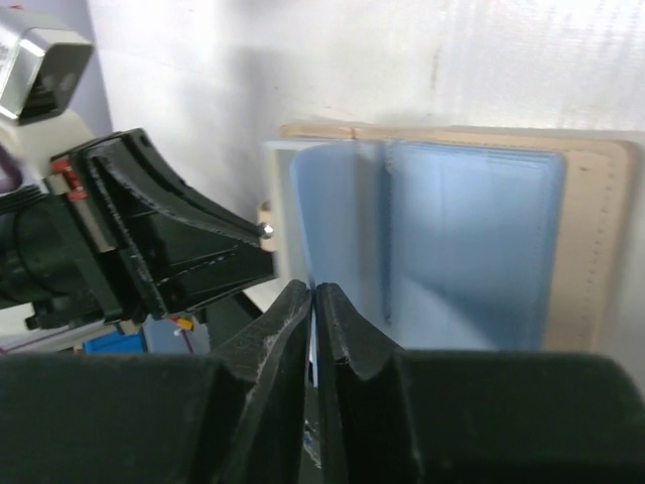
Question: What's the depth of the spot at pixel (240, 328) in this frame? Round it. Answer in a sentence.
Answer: It's about 0.37 meters away.

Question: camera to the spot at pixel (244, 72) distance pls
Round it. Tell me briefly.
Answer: Around 0.24 meters.

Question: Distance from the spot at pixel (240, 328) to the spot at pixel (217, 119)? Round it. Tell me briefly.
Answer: Looks like 0.19 meters.

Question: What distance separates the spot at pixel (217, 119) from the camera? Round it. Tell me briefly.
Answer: 0.29 meters or so.

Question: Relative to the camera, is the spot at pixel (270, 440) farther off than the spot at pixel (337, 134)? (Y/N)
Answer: N

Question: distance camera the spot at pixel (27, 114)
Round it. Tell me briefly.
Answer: Approximately 0.18 meters.

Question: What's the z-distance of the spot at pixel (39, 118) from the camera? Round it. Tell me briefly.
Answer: About 0.19 meters.

